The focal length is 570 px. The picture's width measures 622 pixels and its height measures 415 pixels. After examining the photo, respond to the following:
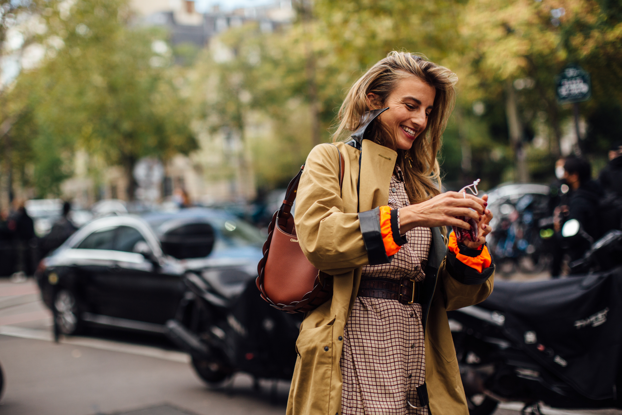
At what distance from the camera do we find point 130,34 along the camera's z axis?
80.0ft

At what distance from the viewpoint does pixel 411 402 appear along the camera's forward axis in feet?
6.49

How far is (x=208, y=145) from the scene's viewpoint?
1750 inches

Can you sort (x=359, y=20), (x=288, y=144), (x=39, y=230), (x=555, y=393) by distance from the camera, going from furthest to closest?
(x=288, y=144), (x=39, y=230), (x=359, y=20), (x=555, y=393)

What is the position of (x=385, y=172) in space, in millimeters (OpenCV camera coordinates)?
(255, -119, 1948)

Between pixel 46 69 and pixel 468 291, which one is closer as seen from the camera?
pixel 468 291

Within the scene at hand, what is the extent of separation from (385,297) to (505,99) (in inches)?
1044

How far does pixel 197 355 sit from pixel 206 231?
200 centimetres

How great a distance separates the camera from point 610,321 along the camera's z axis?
323cm

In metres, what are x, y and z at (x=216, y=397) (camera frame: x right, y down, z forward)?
(-0.87, 1.75, 5.30)

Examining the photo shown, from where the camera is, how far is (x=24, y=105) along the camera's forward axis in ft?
83.5

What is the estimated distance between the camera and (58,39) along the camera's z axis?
699 inches

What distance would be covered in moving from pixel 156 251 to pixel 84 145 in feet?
70.8

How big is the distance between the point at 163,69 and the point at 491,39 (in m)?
16.4

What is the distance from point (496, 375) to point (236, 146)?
48.3 meters

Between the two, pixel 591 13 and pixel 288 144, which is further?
pixel 288 144

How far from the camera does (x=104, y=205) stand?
30.4 metres

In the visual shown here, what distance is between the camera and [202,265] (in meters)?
6.47

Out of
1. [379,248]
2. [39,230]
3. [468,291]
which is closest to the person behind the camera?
[379,248]

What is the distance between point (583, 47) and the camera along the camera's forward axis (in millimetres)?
7000

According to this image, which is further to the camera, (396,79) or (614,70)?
(614,70)

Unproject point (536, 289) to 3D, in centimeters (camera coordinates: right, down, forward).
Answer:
(141, 51, 357)

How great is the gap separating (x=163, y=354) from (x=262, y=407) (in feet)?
8.06
